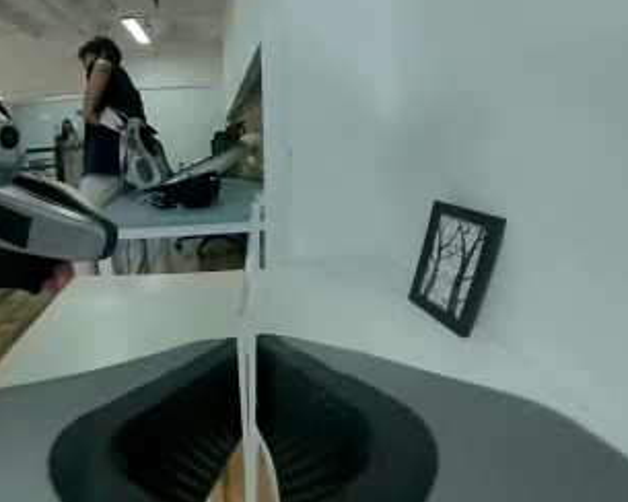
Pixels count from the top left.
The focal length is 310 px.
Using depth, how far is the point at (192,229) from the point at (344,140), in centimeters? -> The point at (344,140) lies at a distance from the point at (192,229) of about 62.0 cm.
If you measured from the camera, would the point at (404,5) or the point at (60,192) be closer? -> Of the point at (60,192) and the point at (404,5), the one nearer the lens is the point at (60,192).
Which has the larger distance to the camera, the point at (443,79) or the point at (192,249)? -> From the camera's viewpoint, the farther of the point at (443,79) and the point at (192,249) is the point at (192,249).
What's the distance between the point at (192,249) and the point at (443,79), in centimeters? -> The point at (192,249) and the point at (443,79) are 244.2 cm apart.
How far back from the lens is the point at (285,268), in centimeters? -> Relative to the camera, the point at (285,268) sits at a depth of 57.4 cm.
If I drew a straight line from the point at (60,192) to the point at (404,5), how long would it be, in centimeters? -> A string stretched from the point at (60,192) to the point at (404,5) would measure 56.6 cm.
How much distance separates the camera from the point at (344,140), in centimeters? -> From the lens, the point at (344,140) is about 53.9 cm away.
